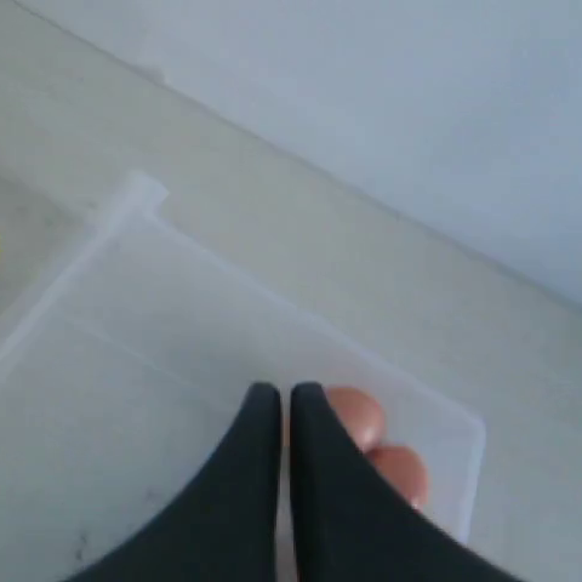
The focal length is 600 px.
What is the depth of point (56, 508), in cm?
28.2
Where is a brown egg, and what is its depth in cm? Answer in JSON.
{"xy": [400, 466], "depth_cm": 31.6}
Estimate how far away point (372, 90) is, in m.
0.40
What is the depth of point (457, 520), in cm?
36.7
